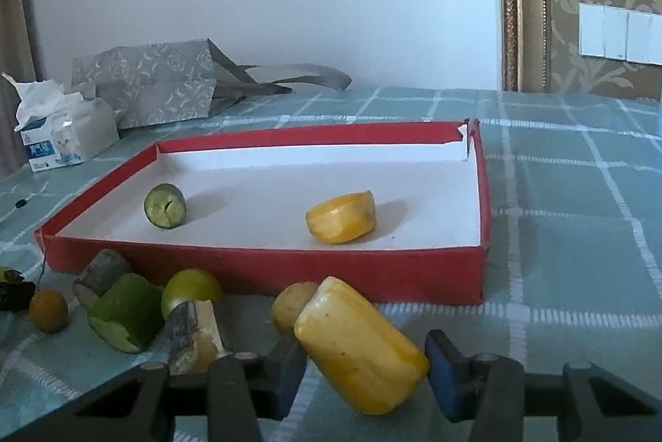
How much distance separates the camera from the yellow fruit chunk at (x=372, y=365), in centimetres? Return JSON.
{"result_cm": 12.5}

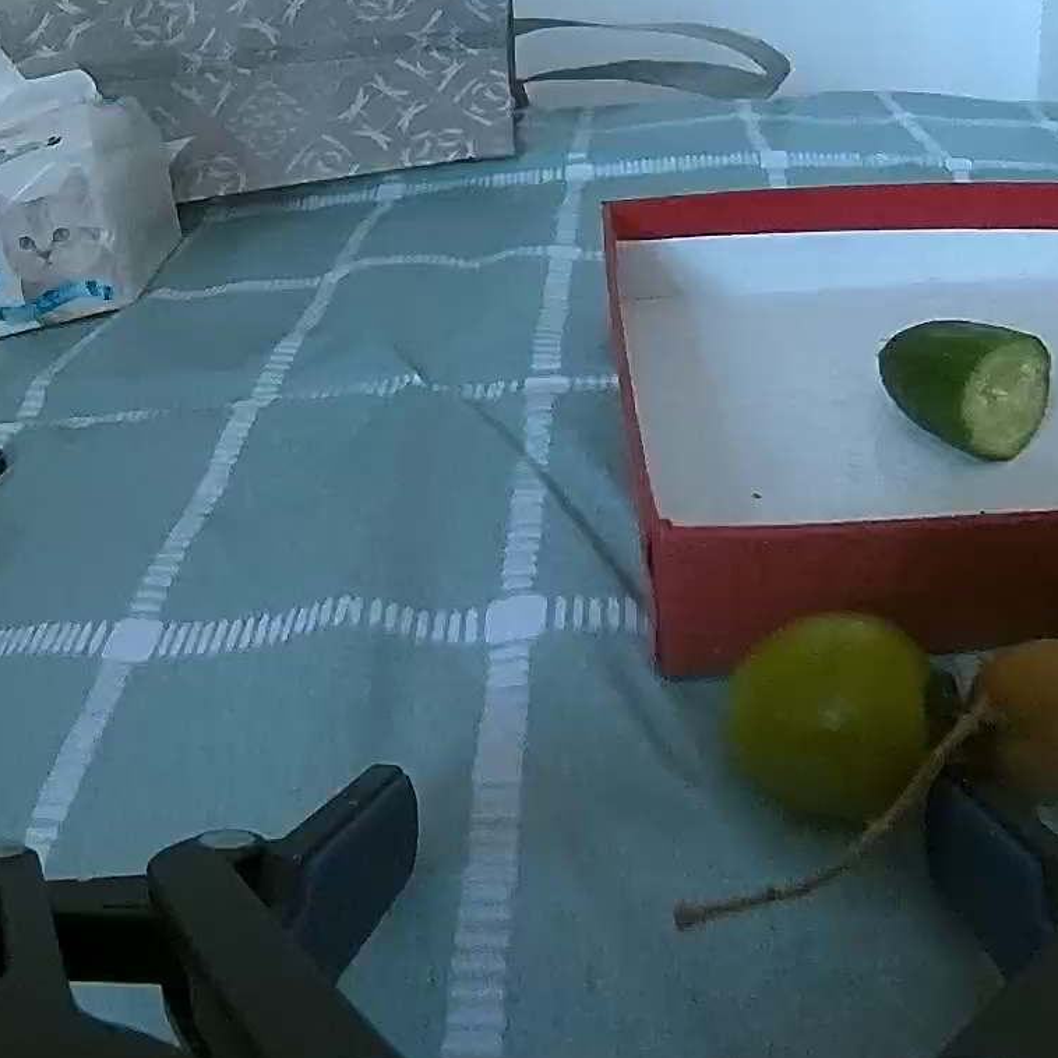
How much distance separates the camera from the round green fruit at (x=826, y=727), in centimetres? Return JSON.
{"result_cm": 15.2}

